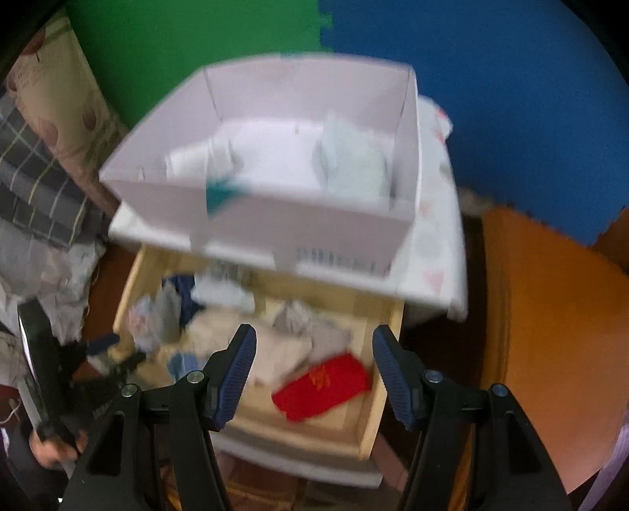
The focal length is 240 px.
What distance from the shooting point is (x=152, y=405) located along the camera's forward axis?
0.06 m

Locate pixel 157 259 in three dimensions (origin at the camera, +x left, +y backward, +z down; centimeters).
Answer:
(30.6, -39.6, -1.0)

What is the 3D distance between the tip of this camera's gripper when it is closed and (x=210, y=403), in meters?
0.07

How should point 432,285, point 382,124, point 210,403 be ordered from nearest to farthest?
1. point 210,403
2. point 432,285
3. point 382,124

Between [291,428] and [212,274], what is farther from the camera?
[212,274]

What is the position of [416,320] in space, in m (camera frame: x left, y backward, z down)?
(-0.138, -0.306, 0.077)

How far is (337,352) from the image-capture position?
333 millimetres

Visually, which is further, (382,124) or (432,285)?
(382,124)

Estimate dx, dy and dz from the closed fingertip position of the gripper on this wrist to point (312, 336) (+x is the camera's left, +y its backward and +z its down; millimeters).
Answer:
(5, -204, 65)

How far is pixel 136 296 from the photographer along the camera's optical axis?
345 mm

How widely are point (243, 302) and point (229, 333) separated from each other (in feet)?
0.18

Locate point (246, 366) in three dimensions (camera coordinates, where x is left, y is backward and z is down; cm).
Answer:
(3.0, -9.5, 4.4)

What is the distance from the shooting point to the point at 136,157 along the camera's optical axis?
0.702 feet

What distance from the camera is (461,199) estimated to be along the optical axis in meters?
0.60

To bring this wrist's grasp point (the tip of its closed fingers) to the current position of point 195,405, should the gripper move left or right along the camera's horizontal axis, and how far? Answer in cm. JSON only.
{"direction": "left", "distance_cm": 3.8}

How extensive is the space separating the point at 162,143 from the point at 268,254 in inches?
8.87

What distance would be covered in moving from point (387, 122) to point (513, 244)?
24.3 cm

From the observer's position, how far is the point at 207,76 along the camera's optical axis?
27.0cm

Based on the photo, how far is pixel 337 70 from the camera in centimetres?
24.5

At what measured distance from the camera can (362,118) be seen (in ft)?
1.02

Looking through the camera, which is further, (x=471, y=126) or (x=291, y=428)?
(x=471, y=126)

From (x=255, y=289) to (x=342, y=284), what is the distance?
21.9 centimetres

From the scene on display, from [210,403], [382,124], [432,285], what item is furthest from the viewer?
[382,124]

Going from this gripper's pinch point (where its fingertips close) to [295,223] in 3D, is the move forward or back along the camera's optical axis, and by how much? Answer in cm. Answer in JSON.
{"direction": "forward", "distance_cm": 4.2}

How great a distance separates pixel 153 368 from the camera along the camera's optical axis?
300 millimetres

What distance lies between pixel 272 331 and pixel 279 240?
0.550 feet

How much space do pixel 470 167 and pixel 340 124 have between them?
429 millimetres
